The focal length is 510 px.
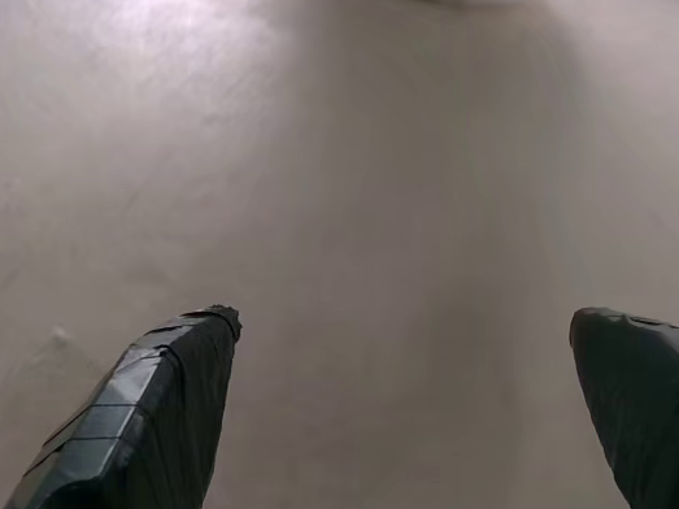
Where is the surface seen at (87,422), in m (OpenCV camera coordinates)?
(-0.030, 0.020, 0.060)

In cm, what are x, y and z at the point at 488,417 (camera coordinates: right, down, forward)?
(3.2, 3.4, 10.5)

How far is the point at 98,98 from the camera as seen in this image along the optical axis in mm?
190

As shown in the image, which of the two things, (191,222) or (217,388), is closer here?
(217,388)

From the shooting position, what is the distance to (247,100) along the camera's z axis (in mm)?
194

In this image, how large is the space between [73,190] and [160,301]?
5.4 centimetres

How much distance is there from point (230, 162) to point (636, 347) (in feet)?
0.434

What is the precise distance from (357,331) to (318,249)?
1.21 inches

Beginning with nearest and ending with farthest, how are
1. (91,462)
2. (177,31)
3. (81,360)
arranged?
(91,462), (81,360), (177,31)

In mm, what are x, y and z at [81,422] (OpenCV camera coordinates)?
(-31, 20, 60)

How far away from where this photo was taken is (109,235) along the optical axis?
149 millimetres

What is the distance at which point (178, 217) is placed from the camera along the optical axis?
0.154 metres

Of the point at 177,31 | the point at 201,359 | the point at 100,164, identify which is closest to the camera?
the point at 201,359

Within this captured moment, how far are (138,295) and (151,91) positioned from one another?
3.70 inches

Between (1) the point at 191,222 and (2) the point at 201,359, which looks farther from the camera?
(1) the point at 191,222

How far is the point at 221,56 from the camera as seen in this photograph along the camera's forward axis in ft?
0.694

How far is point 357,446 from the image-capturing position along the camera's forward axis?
0.102 metres

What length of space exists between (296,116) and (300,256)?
66 mm

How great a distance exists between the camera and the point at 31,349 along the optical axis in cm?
12.4

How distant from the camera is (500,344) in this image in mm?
123

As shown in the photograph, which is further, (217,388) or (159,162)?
(159,162)

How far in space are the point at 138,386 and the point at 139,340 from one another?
11 millimetres

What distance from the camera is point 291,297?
136mm
